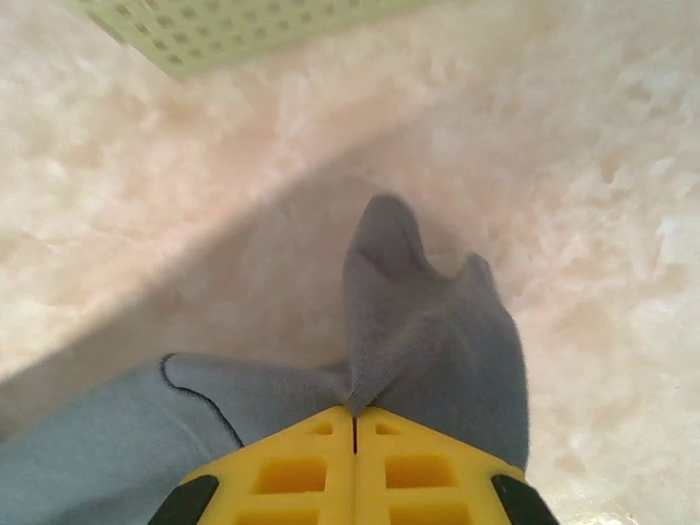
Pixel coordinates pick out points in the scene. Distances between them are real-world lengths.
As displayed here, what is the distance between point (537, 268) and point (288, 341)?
0.148 m

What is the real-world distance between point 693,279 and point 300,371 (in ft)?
0.701

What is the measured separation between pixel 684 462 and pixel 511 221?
145 millimetres

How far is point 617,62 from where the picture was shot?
0.244m

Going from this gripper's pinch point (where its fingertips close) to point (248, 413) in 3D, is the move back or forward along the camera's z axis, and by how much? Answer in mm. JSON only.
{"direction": "forward", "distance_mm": 141}

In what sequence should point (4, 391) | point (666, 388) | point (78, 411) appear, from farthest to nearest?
1. point (4, 391)
2. point (78, 411)
3. point (666, 388)

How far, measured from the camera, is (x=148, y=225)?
11.21 inches

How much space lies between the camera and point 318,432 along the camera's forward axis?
7.9cm

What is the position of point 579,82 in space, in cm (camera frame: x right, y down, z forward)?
(13.2, -10.7, 24.6)

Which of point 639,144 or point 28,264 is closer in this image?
point 639,144

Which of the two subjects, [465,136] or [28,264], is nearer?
[465,136]

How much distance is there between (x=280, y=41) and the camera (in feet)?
0.904

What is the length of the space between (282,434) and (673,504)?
23.0 cm

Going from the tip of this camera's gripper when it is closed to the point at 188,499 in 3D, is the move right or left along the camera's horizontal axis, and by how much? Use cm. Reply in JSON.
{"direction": "left", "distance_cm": 2.3}

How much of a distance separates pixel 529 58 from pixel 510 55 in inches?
0.45

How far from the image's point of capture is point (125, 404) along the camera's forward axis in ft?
0.815

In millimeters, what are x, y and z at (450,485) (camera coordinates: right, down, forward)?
(16, 34, 67)

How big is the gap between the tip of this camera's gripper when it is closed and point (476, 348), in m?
0.126

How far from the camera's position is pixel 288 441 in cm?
7.4

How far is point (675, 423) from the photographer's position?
21.2cm

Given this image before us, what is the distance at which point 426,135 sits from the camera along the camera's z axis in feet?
0.848

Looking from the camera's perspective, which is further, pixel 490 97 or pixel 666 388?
pixel 490 97

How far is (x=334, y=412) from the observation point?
8.6 centimetres

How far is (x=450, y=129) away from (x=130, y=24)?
7.45 inches

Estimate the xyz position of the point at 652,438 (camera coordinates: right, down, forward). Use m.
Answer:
(0.151, 0.086, 0.213)

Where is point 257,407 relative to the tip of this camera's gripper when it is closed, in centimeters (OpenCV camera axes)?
(-5.1, 4.1, 14.0)

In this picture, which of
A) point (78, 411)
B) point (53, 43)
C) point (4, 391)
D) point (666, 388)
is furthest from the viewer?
point (53, 43)
